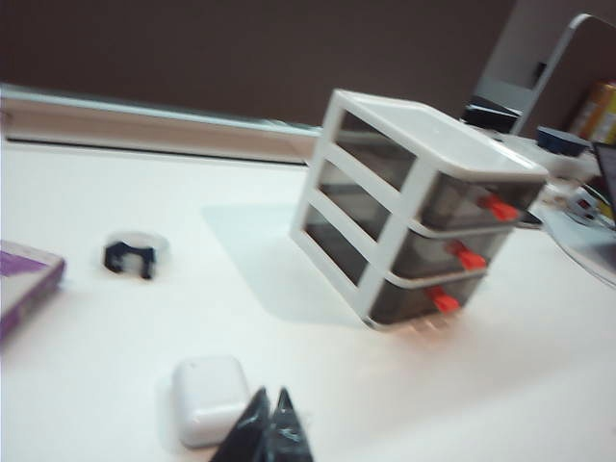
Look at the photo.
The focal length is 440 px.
Measured from the camera, the earphone case seen at (207,397) is 24.4 cm away.
To be in line with the earphone case seen at (207,397), the fingertips should slide 5.2 cm left.
